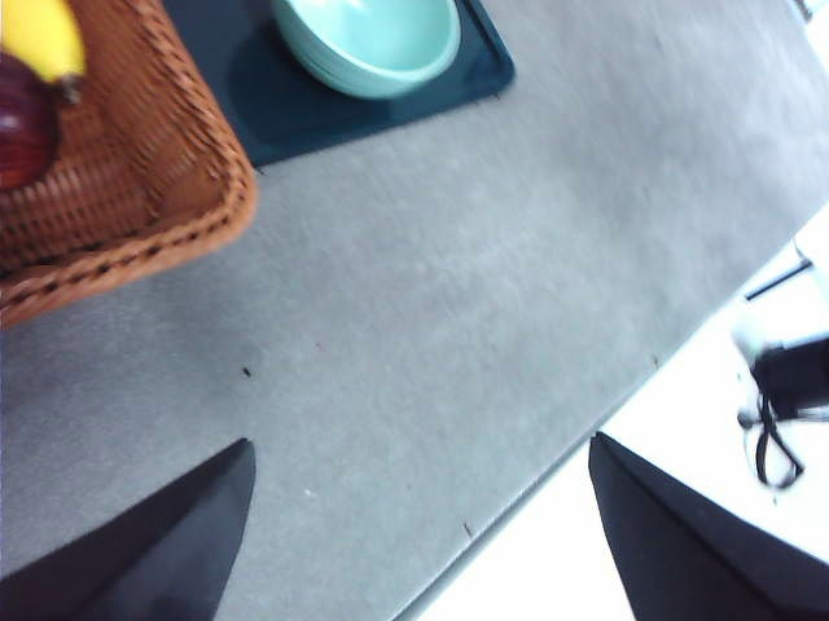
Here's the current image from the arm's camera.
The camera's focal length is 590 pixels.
Swinging the camera left or right: which one points it more away from the banana?
Answer:
Right
If the robot shifts sideways to the camera's left, does it go away from or toward the banana?
Answer:
Toward
